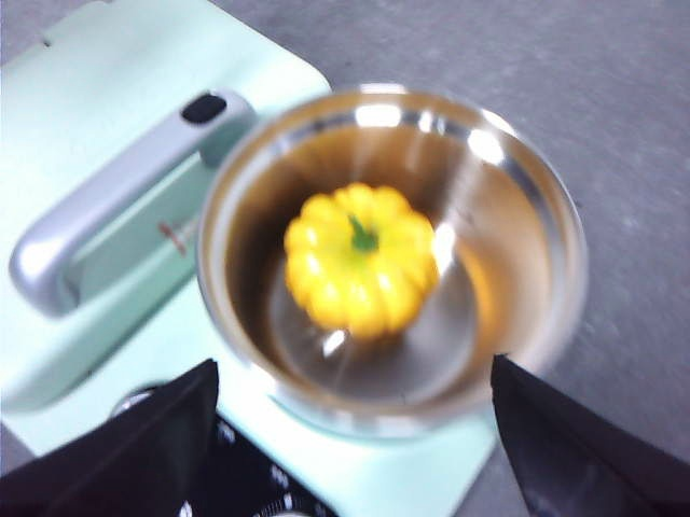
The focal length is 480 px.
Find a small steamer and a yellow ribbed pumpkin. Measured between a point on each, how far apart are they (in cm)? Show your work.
Small steamer: pixel (507, 269), depth ≈ 23.9 cm
Yellow ribbed pumpkin: pixel (361, 259), depth ≈ 23.0 cm
Gap across the image ≈ 7.2 cm
Depth gap = 23.9 - 23.0 = 0.9 cm
Distance = √(gap across the image² + depth gap²) = √(7.2² + 0.9²) = 7.3 cm
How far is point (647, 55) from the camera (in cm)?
44.7
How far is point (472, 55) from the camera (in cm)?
43.8
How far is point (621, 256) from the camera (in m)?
0.36
